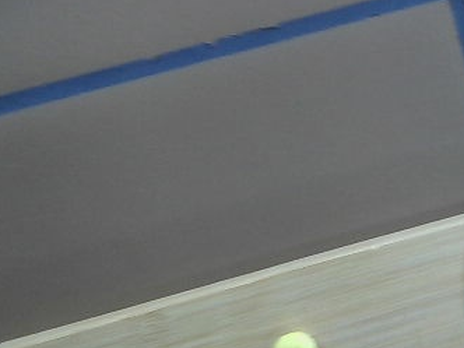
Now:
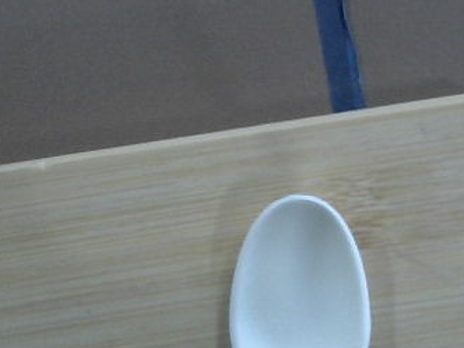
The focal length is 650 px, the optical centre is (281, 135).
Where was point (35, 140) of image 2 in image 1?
[352, 230]
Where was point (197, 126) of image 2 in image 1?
[434, 214]
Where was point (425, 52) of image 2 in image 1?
out of view
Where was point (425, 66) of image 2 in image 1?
out of view
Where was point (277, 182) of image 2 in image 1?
out of view
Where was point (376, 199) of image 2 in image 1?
out of view
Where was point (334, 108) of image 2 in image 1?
out of view
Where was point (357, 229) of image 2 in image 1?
out of view
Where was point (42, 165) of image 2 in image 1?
[375, 247]
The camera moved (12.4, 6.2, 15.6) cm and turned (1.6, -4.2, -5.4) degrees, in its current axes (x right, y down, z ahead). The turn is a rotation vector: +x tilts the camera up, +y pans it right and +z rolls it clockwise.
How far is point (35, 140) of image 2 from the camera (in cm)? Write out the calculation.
Match in image 1: (352, 230)
Lens distortion: small
With the camera's turn undone = (352, 230) rotated by (-1.6, 4.2, 5.4) degrees = (391, 258)
Disparity in x = 391 - 35 = 356 px
Pixels from centre = 391 - 281 = 110 px
Depth = (focal length * move right - pixels from centre * move ahead) / disparity = (650 * 12.4 - 110 * 15.6) / 356 = (8060 - 1716) / 356 = 6344 / 356 = 17.8 cm
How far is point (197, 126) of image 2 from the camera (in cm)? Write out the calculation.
Match in image 1: (434, 214)
Lens distortion: small
With the camera's turn undone = (434, 214) rotated by (-1.6, 4.2, 5.4) degrees = (477, 251)
Disparity in x = 477 - 197 = 280 px
Pixels from centre = 477 - 281 = 196 px
Depth = (focal length * move right - pixels from centre * move ahead) / disparity = (650 * 12.4 - 196 * 15.6) / 280 = (8060 - 3057.6) / 280 = 5002.4 / 280 = 17.9 cm
